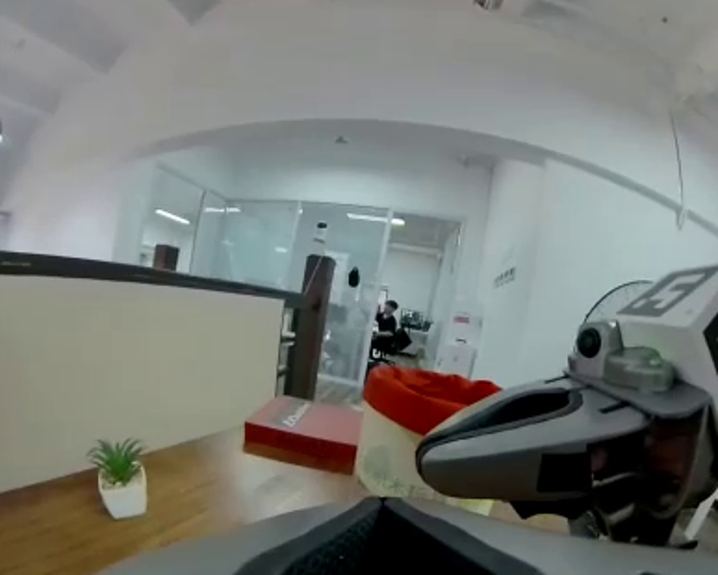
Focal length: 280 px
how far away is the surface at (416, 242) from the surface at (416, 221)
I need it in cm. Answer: Approximately 45 centimeters
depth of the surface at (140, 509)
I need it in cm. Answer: Approximately 21 centimeters
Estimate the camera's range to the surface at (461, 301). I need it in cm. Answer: Approximately 262 centimeters
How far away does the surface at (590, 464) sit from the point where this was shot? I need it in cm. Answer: Approximately 8 centimeters
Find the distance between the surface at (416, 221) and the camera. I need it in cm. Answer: Approximately 371 centimeters
